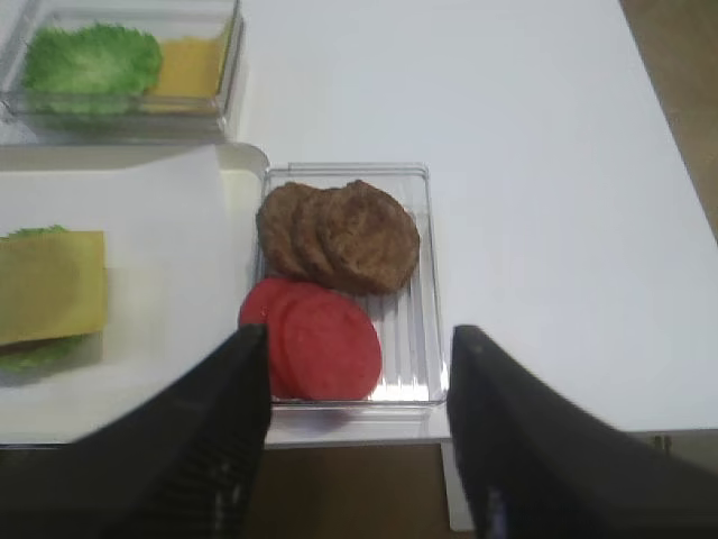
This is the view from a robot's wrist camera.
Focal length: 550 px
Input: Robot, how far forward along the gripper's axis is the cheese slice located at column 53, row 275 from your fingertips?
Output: 26.1 centimeters.
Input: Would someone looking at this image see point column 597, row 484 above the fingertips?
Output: No.
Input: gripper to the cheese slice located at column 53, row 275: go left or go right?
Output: Left, that's it.
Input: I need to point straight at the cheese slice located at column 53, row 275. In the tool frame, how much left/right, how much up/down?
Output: It's 22.1 centimeters left and 9.4 centimeters down in the gripper's frame.
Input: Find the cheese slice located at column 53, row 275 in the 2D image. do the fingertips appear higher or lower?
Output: The fingertips are lower in the 2D image.
